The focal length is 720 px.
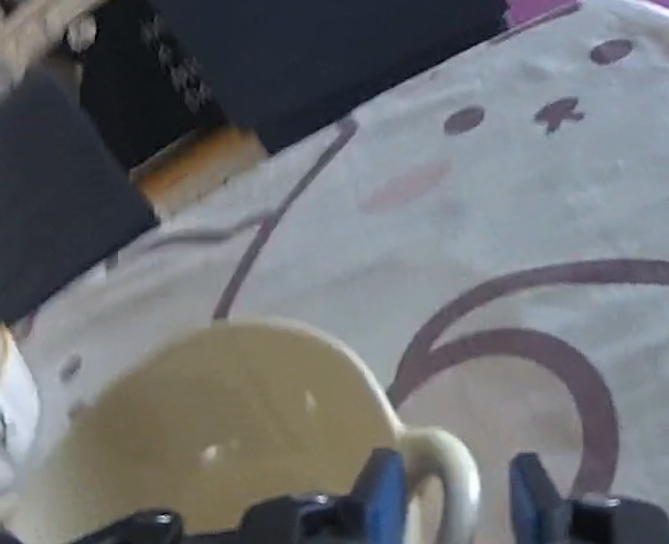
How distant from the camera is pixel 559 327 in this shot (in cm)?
24.5

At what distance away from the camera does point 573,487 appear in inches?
7.80

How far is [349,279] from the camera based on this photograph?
33.2 centimetres

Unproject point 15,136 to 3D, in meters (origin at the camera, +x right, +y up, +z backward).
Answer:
(-0.404, 0.168, -0.829)

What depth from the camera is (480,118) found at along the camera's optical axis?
37.2cm

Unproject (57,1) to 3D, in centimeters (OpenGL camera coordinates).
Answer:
(-79.7, 74.8, -181.8)

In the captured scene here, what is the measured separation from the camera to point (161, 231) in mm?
484

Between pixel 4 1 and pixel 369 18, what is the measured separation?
1494 mm

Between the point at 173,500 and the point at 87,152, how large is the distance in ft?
2.441

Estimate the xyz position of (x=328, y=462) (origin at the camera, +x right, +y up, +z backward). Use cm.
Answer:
(-0.2, -4.7, -17.6)

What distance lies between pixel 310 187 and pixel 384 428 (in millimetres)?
267

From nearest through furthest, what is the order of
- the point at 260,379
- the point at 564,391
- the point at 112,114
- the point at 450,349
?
the point at 260,379 → the point at 564,391 → the point at 450,349 → the point at 112,114

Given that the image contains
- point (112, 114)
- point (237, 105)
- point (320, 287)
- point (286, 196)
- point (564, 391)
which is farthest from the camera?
point (112, 114)

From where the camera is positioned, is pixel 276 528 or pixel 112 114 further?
pixel 112 114

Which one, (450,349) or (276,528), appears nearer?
(276,528)

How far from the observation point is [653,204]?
261mm

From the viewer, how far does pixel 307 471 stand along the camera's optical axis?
181mm

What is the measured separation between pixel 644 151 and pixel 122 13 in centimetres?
184.6

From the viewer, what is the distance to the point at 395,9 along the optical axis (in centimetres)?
82.7

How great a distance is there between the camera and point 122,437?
216mm

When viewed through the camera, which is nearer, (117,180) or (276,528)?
(276,528)

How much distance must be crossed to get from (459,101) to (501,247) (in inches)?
5.37
